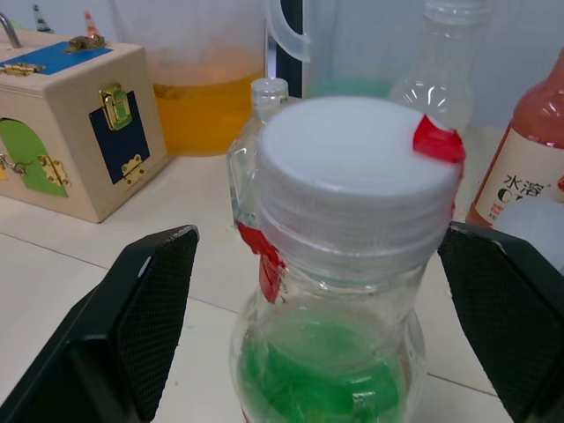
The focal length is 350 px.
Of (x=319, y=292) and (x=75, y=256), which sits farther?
(x=75, y=256)

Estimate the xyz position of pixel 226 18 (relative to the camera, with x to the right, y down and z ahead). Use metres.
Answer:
(-0.055, -0.189, 0.340)

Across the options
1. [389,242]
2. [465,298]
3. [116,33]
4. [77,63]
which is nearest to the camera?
[389,242]

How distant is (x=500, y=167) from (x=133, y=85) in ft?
1.080

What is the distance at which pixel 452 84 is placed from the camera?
0.770ft

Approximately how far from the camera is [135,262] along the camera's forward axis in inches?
2.72

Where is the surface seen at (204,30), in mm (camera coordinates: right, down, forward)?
(-76, -174, 335)

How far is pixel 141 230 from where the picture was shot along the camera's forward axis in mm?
320

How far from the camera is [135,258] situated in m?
0.071

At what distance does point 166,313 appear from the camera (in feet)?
0.246

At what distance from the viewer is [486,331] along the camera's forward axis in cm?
7.5

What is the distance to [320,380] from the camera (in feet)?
0.319

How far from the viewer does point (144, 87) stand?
1.135ft

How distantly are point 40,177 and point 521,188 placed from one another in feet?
1.312

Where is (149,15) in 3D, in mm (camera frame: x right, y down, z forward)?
(-123, -179, 316)

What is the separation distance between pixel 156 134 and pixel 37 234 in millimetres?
151

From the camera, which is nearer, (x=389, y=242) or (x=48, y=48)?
(x=389, y=242)

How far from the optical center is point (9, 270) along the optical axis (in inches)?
11.07

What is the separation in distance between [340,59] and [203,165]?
193 mm

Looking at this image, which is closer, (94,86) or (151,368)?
(151,368)

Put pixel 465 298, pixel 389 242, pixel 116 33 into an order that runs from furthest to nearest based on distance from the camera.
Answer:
pixel 116 33 → pixel 465 298 → pixel 389 242

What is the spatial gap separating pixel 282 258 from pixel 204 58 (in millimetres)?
335

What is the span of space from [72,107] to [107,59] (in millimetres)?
60
